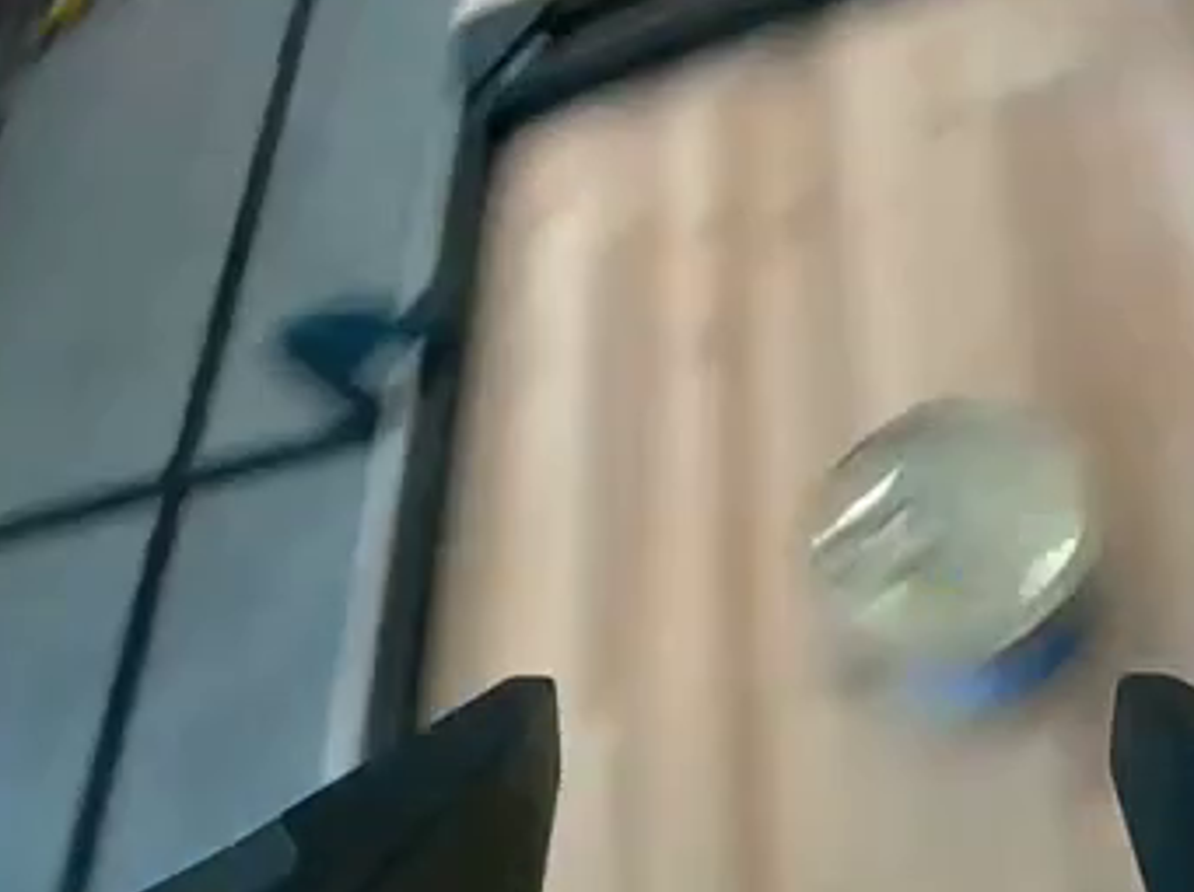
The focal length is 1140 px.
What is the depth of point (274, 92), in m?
2.478
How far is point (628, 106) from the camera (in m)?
0.544
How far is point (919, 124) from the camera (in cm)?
46.3
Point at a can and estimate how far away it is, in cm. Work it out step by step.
Location: (954, 536)
Edge pixels: (952, 400), (952, 715)
Span in pixels = 715 - 400 = 315 px
Real span ≈ 9.7 cm
Depth = focal length · real span / span in pixels = 1140 · 9.7 / 315 = 35.1 cm
